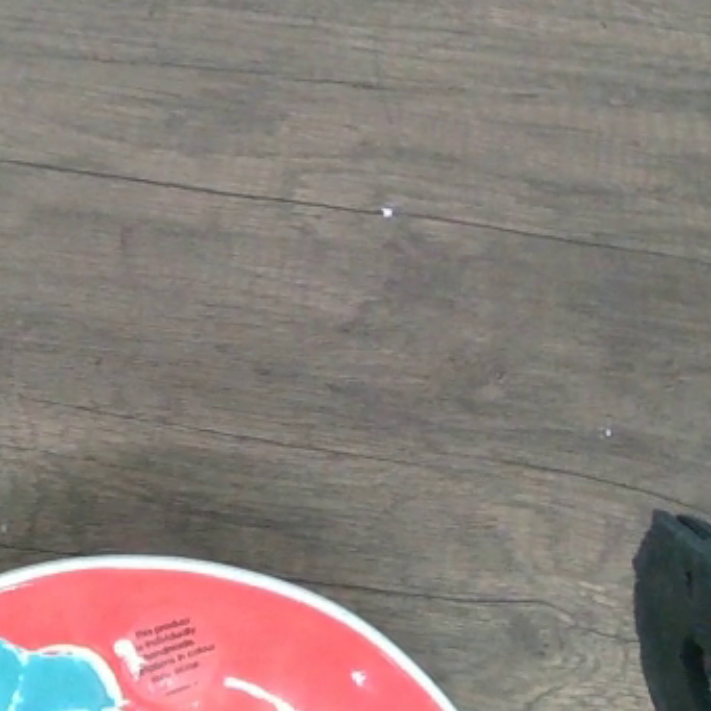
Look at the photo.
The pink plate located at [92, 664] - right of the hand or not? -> Nope
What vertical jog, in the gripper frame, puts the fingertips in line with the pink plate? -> Down: 4.0 in
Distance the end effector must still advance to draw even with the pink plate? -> 2.7 in
